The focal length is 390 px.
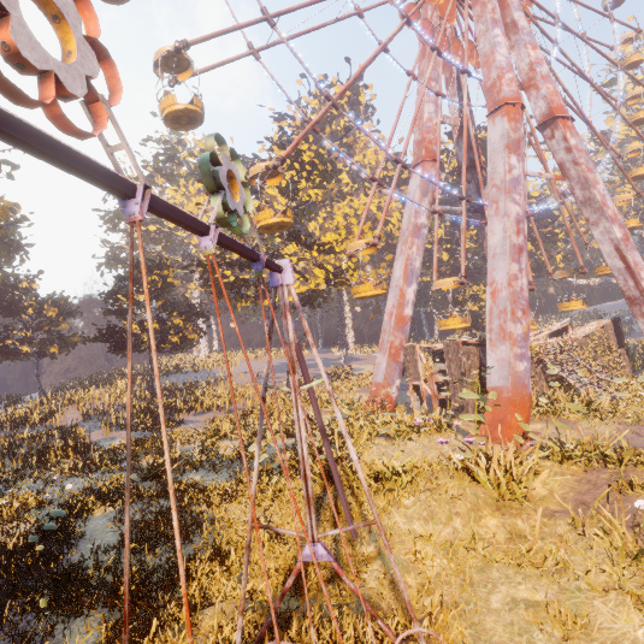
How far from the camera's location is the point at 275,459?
14.8 m

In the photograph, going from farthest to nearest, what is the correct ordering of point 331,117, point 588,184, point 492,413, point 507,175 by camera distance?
point 331,117 > point 588,184 > point 507,175 > point 492,413

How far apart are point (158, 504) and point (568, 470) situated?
12819 mm

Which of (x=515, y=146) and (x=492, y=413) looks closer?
(x=492, y=413)

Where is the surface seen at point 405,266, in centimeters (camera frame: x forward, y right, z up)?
(2351, 502, 339)

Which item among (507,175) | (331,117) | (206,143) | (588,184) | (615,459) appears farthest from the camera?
(331,117)

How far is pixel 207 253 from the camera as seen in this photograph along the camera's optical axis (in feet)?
12.7

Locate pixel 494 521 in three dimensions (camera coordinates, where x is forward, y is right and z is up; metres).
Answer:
(8.89, 3.86, -4.49)

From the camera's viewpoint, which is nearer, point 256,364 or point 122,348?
point 122,348

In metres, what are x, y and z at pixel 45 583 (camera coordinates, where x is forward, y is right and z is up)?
(9.48, -6.87, -6.46)

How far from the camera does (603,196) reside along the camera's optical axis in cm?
2160

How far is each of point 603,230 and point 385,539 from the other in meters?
23.5

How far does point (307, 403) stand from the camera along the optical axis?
24834mm

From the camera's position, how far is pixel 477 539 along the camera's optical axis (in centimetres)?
842

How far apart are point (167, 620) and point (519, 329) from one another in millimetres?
15006

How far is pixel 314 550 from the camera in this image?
599cm

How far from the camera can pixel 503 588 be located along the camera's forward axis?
23.3 feet

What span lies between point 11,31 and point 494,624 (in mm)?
8788

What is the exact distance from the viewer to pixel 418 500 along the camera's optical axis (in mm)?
9538

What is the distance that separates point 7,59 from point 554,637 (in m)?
8.90

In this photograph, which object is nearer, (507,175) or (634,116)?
(507,175)

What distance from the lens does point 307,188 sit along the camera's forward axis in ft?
90.2

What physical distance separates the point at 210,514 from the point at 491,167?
19262 millimetres
